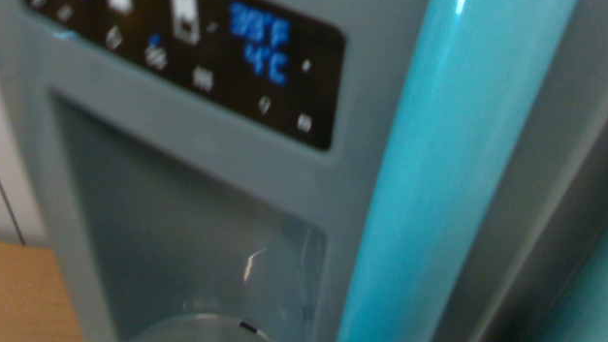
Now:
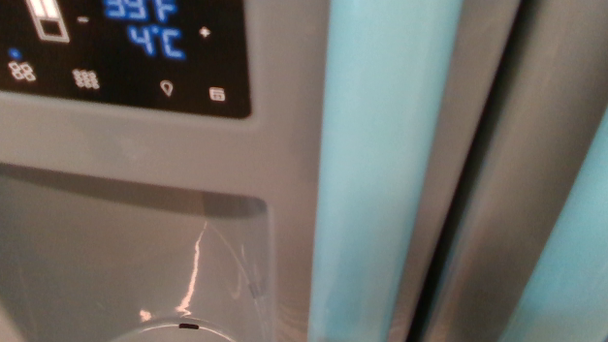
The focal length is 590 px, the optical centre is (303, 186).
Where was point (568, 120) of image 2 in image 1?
out of view
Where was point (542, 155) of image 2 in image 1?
out of view
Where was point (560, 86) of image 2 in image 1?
out of view
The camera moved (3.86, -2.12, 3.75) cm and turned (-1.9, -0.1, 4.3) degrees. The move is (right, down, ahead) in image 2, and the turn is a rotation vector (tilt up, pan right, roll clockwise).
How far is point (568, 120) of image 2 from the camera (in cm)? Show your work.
Match in image 1: out of view, so can't triangulate
Estimated depth ≈ 11.5 cm
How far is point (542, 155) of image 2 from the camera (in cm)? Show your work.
Match in image 1: out of view, so can't triangulate
Estimated depth ≈ 12.1 cm
